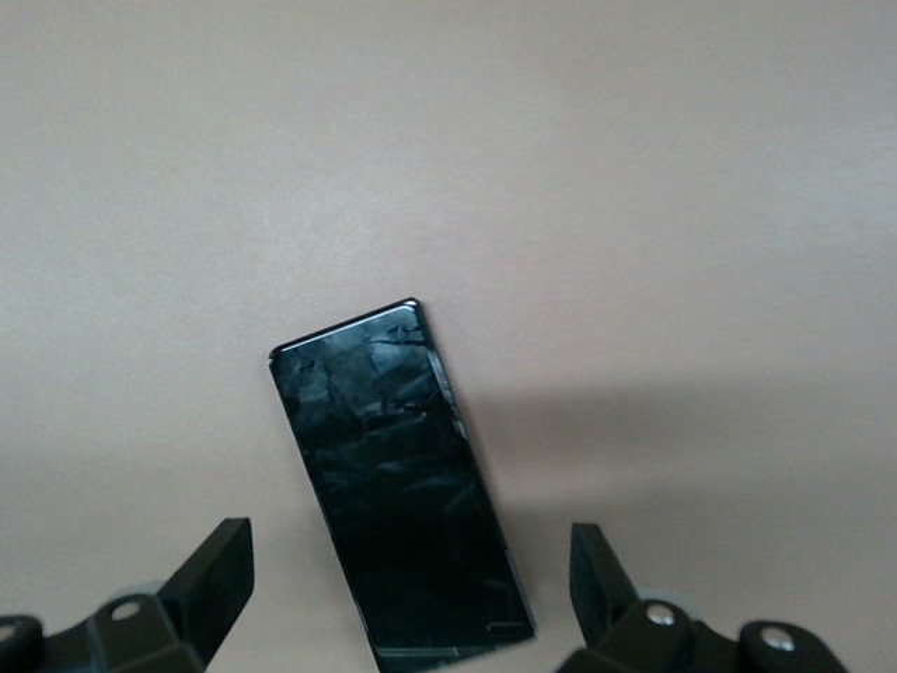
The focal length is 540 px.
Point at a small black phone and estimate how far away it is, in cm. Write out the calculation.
Location: (362, 384)
Edges: (327, 519), (476, 465)
Size in pixels = √((476 - 327)² + (519 - 465)²) = 158 px
Real size ≈ 7.0 cm
Distance from the camera = focal length × real size / size in pixels = 540 × 7.0 / 158 = 23.9 cm
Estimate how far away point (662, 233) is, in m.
0.24
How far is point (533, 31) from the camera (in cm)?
24.1
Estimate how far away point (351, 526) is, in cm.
23.7
